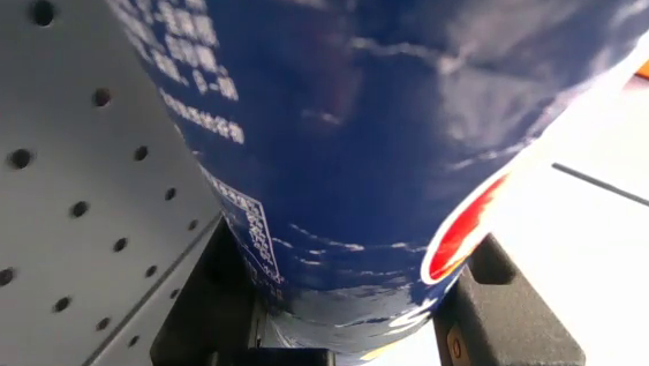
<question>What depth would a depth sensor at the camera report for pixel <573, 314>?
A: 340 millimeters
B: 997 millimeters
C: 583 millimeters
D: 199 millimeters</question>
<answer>D</answer>
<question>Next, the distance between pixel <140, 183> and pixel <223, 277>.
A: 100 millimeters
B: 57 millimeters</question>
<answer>B</answer>
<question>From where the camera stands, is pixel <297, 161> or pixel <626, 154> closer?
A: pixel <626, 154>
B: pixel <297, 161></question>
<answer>B</answer>
